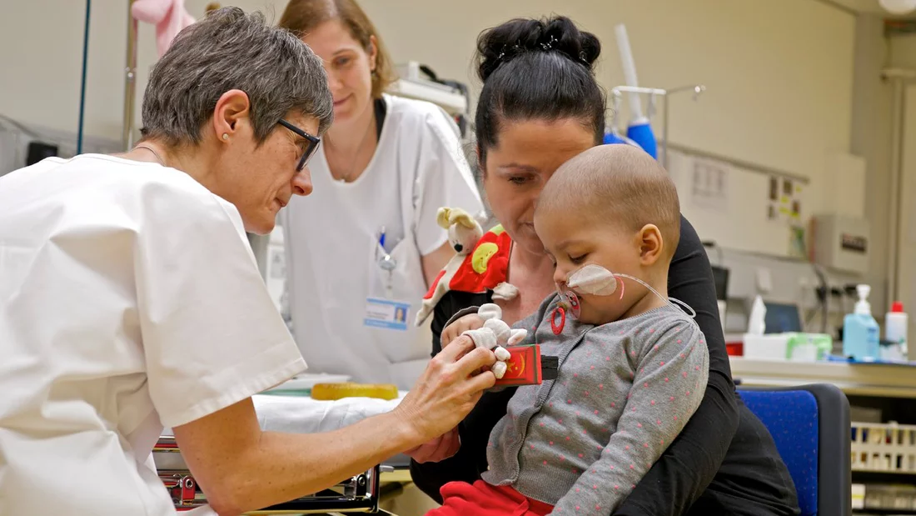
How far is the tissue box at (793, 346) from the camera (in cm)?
370.1
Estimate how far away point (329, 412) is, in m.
1.90
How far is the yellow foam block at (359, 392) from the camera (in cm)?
210.9
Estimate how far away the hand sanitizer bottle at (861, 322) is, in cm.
374.8
